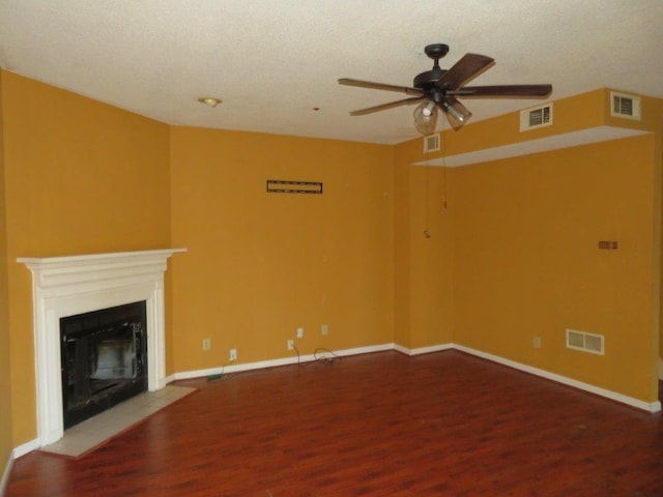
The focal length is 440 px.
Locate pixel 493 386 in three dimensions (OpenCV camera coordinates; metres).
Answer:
(1.62, 1.38, 4.38)

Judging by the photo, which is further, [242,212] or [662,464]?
[242,212]

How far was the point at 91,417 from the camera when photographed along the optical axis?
3.58 metres

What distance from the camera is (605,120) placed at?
3.36 meters

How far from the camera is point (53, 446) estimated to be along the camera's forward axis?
10.3 feet

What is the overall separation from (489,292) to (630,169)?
6.66 ft

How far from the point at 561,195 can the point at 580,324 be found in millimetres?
1282

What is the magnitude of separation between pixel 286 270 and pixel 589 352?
3208mm

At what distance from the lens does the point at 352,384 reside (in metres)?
4.48

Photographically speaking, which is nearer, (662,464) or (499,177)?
(662,464)

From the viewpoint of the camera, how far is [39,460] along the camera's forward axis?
9.79 feet

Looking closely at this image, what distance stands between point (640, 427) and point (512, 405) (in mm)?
946

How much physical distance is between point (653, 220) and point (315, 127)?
321 centimetres

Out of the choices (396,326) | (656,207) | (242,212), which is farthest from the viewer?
(396,326)

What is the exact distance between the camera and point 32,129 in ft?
10.2

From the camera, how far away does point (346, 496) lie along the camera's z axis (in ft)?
8.49

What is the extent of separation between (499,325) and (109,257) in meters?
4.17

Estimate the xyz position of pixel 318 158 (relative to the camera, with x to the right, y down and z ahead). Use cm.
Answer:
(-15, -107, 523)

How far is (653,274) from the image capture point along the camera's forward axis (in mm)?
3695

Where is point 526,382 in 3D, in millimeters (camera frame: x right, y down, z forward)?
(2001, 1375, 4496)

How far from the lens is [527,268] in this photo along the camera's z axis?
478cm

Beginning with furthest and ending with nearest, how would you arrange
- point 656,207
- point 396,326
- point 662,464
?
point 396,326, point 656,207, point 662,464
